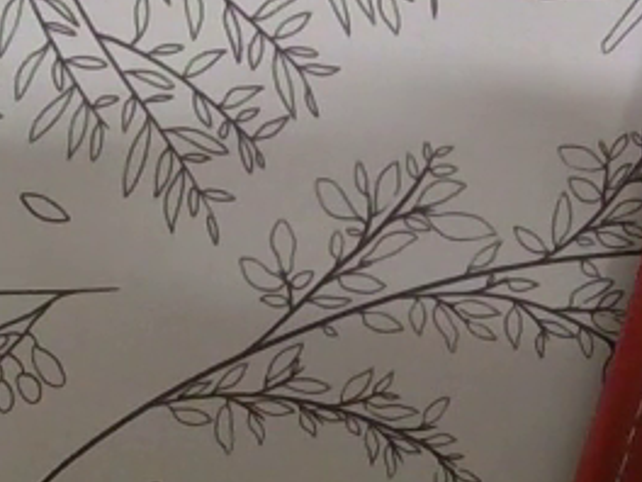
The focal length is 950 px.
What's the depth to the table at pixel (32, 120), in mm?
107 millimeters

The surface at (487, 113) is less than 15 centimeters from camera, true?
yes

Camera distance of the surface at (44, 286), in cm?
10.6 centimeters

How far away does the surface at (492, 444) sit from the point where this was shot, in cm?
10.5 centimeters

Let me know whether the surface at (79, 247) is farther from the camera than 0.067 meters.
yes

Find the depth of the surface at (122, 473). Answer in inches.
4.1 inches

